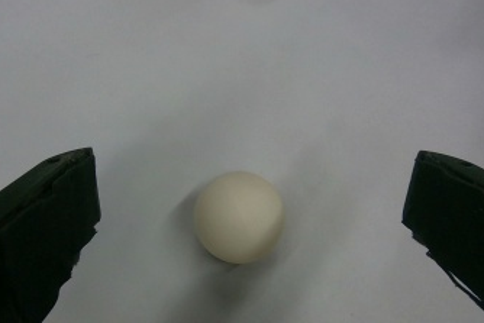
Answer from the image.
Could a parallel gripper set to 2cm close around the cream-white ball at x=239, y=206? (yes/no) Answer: No.
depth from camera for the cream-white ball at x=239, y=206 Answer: Around 12.5cm.
